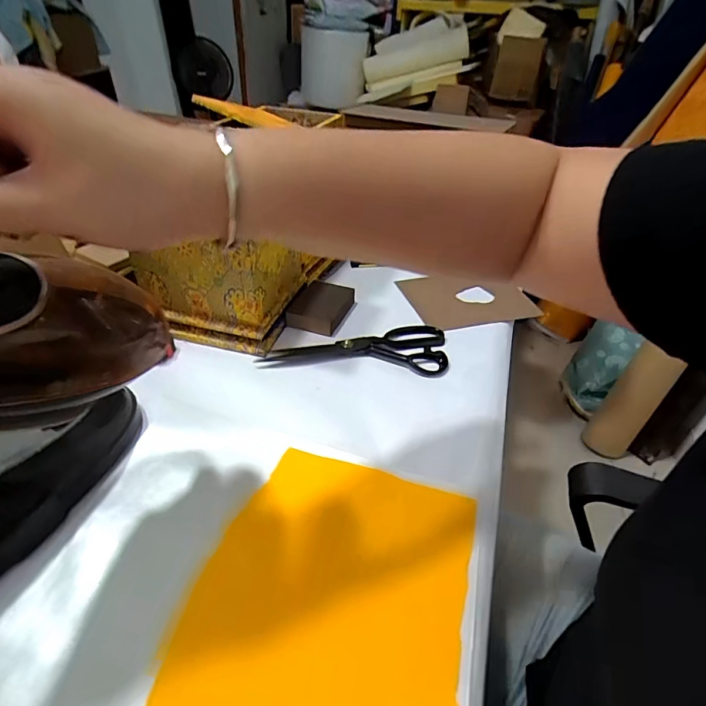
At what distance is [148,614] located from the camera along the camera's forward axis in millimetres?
326

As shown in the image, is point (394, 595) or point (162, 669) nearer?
point (162, 669)

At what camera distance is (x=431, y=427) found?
1.534 ft

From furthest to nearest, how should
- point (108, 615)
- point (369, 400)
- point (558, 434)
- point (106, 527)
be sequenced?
point (558, 434) > point (369, 400) > point (106, 527) > point (108, 615)

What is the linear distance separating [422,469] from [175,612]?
0.24 metres

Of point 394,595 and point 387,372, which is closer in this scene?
point 394,595

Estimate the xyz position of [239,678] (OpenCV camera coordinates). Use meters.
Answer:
(-0.078, 0.223, 0.295)

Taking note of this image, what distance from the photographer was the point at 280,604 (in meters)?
0.33

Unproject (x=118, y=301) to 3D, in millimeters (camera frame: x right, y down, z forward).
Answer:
(-174, -39, 319)

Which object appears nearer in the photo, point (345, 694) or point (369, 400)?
point (345, 694)

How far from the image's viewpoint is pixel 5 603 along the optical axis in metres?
0.32

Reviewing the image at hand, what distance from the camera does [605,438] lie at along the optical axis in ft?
4.32

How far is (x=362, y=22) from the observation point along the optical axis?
216.0 centimetres

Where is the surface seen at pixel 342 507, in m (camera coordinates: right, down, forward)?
(-0.010, 0.141, 0.390)

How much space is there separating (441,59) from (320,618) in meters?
2.20

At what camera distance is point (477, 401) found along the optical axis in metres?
0.51

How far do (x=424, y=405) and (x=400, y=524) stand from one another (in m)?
0.15

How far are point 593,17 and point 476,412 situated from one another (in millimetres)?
2332

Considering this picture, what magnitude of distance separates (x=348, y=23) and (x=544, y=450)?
2.24m

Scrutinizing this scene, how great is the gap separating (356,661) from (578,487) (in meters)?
0.42

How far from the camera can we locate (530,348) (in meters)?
1.65

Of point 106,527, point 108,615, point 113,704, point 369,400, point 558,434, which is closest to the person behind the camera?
point 113,704

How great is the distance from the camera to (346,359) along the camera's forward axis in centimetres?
55.4
